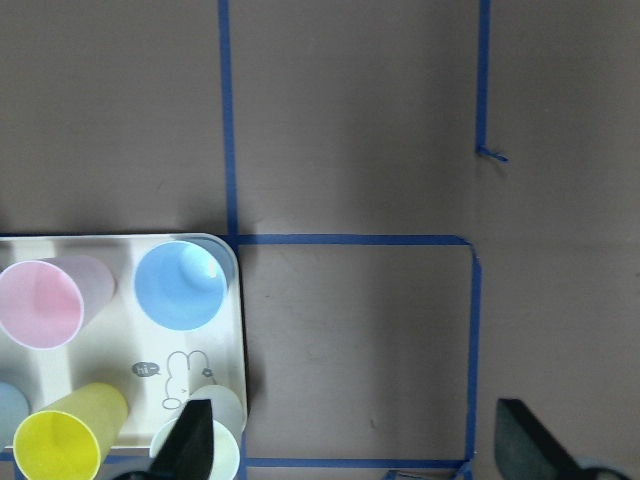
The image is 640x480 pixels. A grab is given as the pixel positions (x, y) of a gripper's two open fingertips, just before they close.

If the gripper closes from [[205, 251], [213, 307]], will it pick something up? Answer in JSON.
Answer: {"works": false, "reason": "too_narrow"}

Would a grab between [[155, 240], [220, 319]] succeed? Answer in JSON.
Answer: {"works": true}

